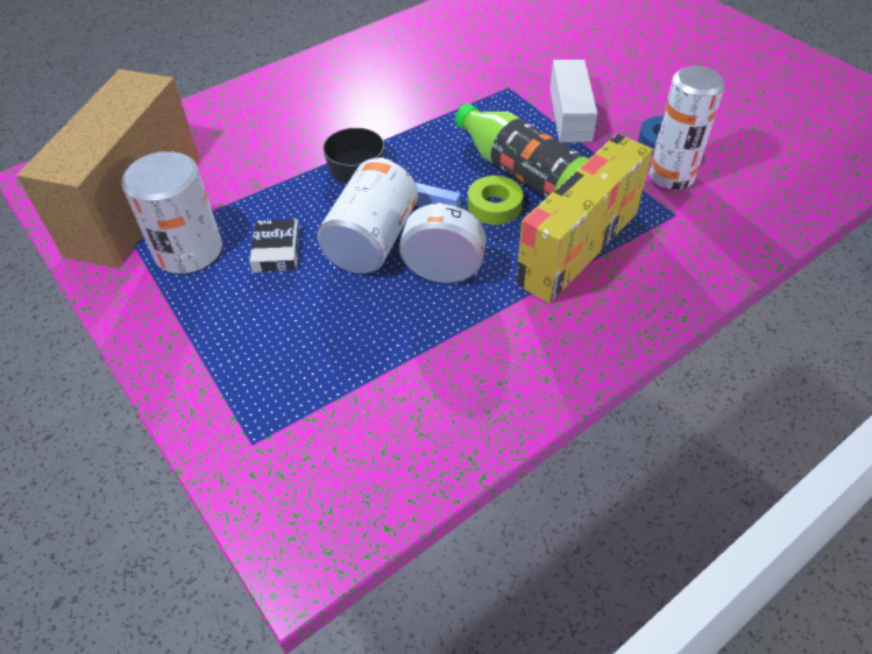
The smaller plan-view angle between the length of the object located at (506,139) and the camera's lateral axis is 47°.
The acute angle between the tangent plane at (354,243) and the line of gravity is 0°.
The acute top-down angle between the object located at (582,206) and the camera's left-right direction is 50°.
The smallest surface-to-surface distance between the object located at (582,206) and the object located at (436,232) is 3.5 cm.
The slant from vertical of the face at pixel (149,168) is 90°.
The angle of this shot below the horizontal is 51°.
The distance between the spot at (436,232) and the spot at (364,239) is 7.5 cm.
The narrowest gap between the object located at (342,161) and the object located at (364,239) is 3.0 cm.
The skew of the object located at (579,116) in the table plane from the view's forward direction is 1°.
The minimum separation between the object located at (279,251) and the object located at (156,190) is 3.7 cm.
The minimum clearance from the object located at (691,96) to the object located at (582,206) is 5.5 cm.
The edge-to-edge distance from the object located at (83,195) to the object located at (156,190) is 2.5 cm.
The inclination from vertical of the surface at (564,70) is 90°.
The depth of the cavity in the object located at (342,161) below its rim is 2.9 cm.
